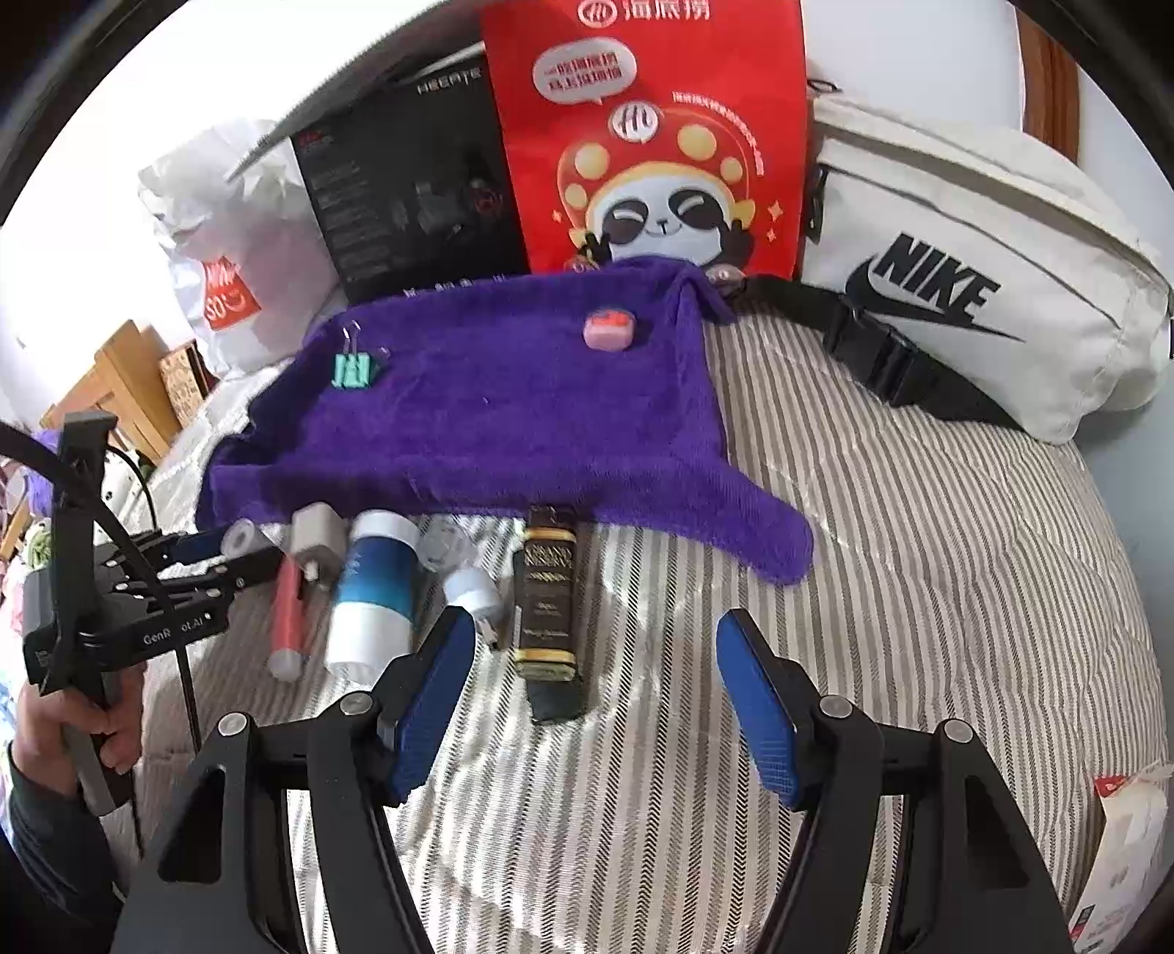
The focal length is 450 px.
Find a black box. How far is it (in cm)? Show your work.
Location: (547, 602)
Edges: (521, 593), (573, 593)
Size in pixels = 573 - 521 = 52 px
True size ~ 2.1 cm
Depth = focal length * true size / size in pixels = 450 * 2.1 / 52 = 18.2 cm
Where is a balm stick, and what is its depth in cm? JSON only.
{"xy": [375, 588], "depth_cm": 17.1}
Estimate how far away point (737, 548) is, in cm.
18.8
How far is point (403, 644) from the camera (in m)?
0.169
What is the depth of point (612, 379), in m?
0.279
